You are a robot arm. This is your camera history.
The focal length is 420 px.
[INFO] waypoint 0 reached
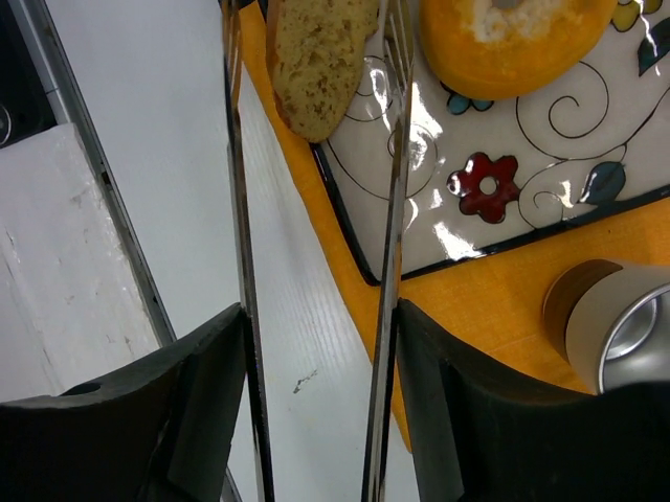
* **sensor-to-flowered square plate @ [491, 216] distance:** 223 millimetres
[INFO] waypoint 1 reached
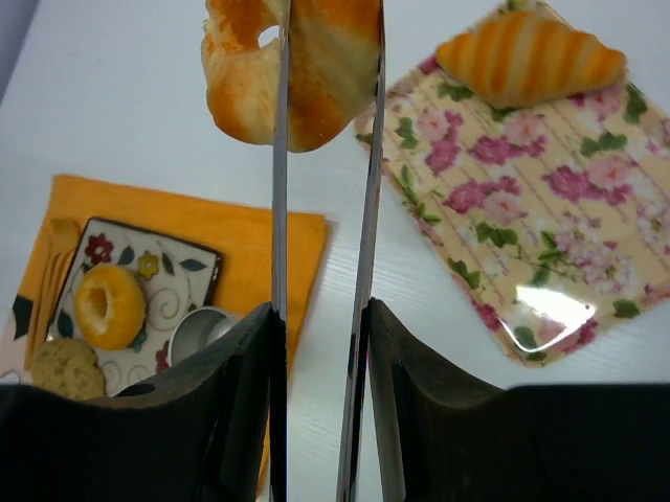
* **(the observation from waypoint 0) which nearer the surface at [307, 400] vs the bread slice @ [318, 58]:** the bread slice @ [318, 58]
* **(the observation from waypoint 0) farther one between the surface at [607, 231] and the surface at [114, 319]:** the surface at [114, 319]
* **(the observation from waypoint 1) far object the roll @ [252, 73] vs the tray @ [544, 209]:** the tray
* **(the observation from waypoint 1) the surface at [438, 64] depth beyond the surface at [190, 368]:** 320 millimetres
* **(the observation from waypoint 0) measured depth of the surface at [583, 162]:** 215 millimetres
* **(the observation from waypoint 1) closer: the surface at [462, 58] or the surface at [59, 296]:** the surface at [462, 58]
